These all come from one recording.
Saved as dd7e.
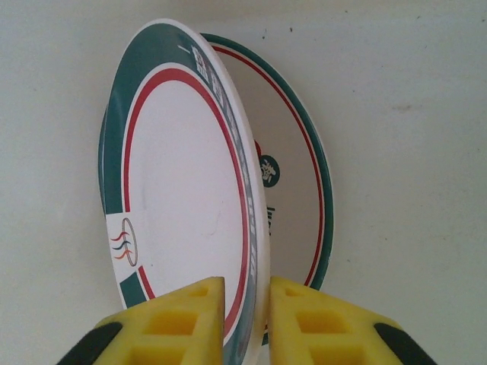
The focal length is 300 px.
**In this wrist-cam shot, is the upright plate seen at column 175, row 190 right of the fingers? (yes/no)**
No

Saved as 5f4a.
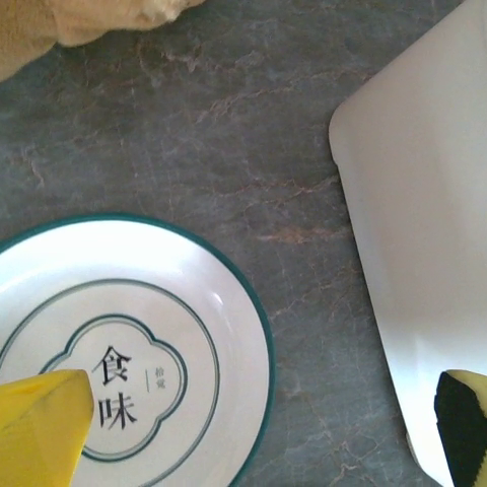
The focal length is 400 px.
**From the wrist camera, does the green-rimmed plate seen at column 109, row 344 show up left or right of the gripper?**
Left

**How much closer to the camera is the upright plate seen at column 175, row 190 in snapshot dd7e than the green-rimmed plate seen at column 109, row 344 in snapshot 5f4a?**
1.4 inches

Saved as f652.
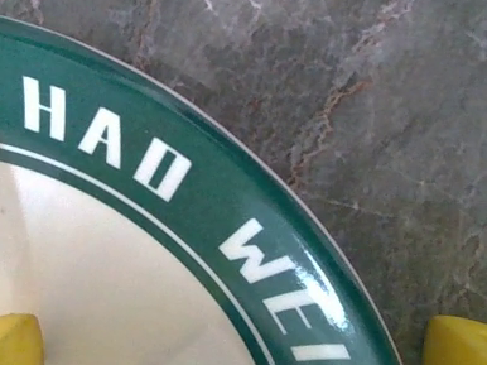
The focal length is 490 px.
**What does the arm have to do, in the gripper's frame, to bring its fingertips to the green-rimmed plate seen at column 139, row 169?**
0.6 inches to the left, then 1.4 inches up, then 0.1 inches forward

